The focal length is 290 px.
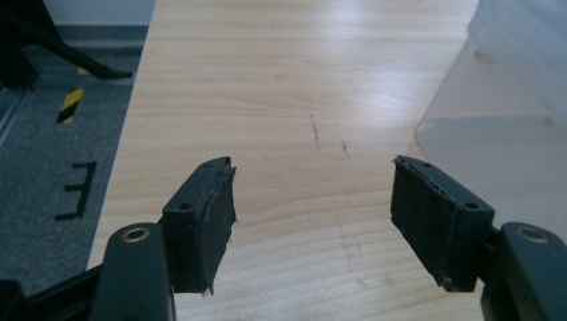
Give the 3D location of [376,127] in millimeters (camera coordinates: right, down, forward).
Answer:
(80, -28, 250)

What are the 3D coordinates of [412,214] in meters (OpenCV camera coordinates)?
(0.040, 0.017, 0.090)

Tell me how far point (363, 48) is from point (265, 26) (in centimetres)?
11.6

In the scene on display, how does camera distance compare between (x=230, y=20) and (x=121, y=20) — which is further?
(x=121, y=20)

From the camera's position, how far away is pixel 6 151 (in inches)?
35.71

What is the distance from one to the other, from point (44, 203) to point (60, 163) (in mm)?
140

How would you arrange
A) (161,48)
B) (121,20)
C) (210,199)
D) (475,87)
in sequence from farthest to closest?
1. (121,20)
2. (161,48)
3. (475,87)
4. (210,199)

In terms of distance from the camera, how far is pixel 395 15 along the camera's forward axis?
394 mm

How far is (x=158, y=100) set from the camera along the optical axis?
245 millimetres

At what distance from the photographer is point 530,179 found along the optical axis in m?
0.15

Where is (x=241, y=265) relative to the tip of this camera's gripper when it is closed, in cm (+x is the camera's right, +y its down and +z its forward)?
(-3.4, 5.4, 5.4)

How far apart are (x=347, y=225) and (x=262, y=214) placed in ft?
0.18

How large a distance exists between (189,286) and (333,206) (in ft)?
0.45

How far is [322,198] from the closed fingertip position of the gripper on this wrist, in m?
0.09

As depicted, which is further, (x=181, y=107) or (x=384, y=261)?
(x=181, y=107)

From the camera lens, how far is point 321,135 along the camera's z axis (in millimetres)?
238

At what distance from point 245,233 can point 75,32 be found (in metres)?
1.51

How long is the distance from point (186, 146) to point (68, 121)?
104.5cm

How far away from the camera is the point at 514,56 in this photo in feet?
0.50

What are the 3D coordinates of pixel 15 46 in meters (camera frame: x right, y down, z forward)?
(-0.940, -0.397, 1.010)

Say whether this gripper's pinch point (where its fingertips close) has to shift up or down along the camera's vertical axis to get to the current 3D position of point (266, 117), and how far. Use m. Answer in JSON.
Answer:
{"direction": "up", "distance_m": 0.043}

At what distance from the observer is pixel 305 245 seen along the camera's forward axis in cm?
17.8

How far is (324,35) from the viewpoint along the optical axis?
340 millimetres

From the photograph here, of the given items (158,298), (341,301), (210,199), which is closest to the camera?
(158,298)

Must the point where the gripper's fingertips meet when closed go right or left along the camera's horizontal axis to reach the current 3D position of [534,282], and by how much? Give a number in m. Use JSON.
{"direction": "right", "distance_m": 0.035}

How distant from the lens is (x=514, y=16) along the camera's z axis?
0.15 metres

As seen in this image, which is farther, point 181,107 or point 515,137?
point 181,107
